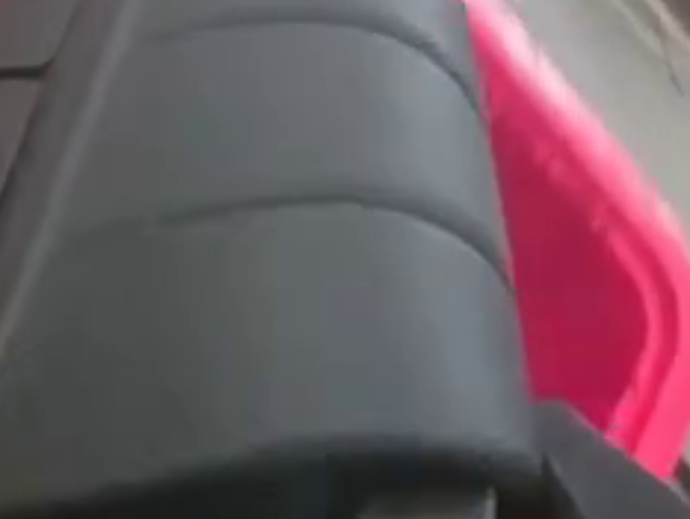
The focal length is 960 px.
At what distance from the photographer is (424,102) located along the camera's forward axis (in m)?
0.108

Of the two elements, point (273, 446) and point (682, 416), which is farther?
point (682, 416)

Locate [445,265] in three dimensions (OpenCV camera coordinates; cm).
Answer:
(1.0, 0.1, 9.5)

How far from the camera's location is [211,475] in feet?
0.265

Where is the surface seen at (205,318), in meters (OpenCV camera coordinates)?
(-0.012, 0.005, 0.089)

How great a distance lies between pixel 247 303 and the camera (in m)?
0.089

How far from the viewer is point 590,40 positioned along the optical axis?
7.930 feet

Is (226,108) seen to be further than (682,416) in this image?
No

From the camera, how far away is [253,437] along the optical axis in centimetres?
8.1

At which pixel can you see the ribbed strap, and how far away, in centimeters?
[268,330], 8.7 centimeters

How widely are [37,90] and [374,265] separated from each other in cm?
4.2

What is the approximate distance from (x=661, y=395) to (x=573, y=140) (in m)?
0.095

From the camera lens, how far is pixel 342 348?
0.283 feet

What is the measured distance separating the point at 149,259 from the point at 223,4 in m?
0.034

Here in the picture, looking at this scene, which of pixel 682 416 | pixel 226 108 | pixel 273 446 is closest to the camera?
pixel 273 446

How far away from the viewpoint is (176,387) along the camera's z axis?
0.279 feet

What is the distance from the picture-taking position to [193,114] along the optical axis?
0.334ft
